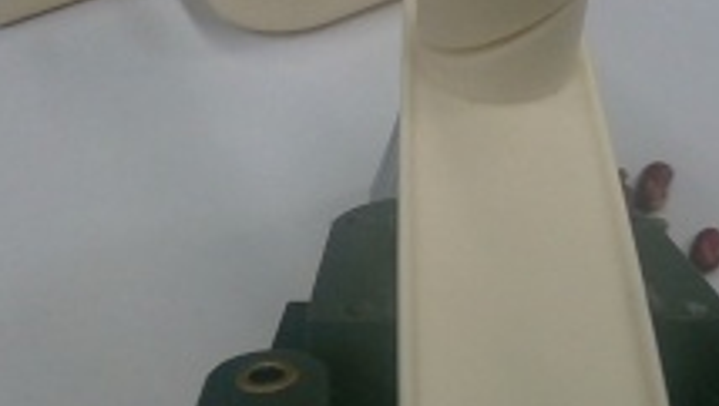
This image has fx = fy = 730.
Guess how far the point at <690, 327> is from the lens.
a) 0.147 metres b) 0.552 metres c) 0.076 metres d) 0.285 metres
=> c
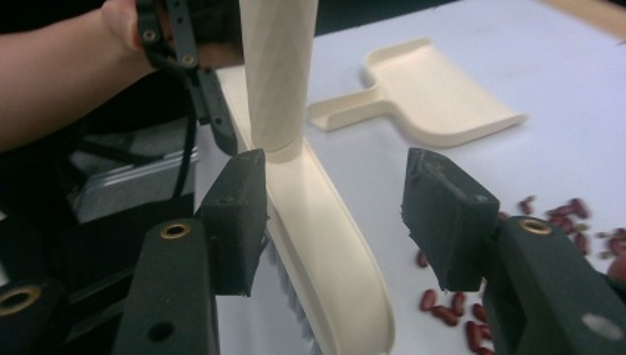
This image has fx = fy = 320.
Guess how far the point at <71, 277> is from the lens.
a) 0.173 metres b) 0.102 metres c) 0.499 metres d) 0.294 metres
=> d
